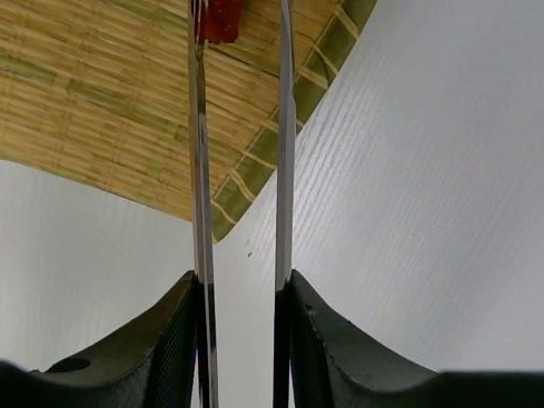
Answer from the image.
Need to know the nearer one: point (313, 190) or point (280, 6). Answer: point (280, 6)
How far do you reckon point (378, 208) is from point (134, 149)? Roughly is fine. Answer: 0.14 m
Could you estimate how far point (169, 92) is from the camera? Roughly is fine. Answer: 0.20 m
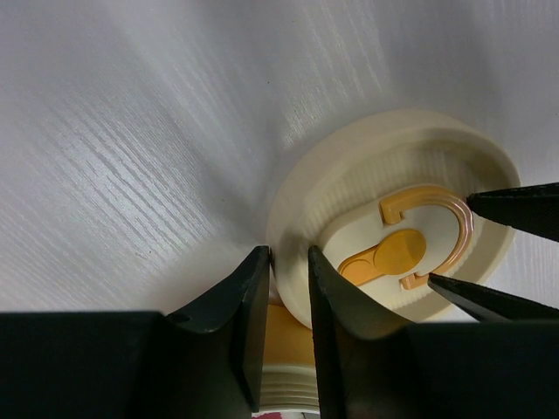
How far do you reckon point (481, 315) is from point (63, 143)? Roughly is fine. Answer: 0.16 m
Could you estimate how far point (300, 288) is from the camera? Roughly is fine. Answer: 0.15 m
